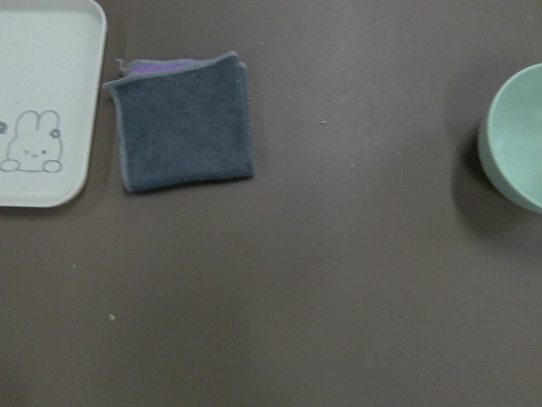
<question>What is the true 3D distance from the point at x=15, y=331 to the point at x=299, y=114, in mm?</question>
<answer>324 millimetres</answer>
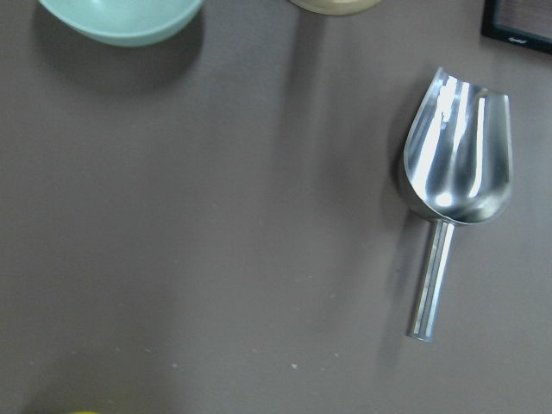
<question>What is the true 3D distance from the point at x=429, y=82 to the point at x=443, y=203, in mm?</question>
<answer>118 millimetres</answer>
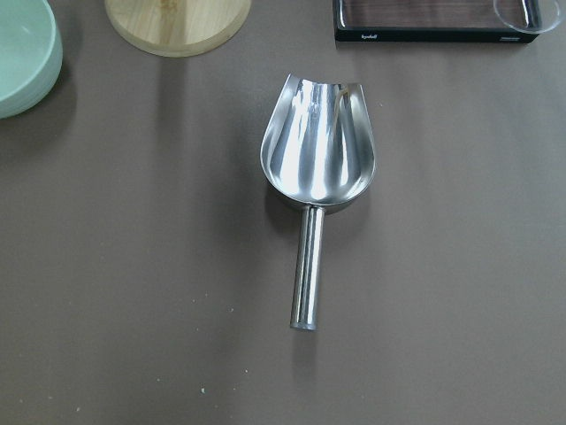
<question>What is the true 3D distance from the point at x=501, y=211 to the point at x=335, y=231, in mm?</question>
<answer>153 millimetres</answer>
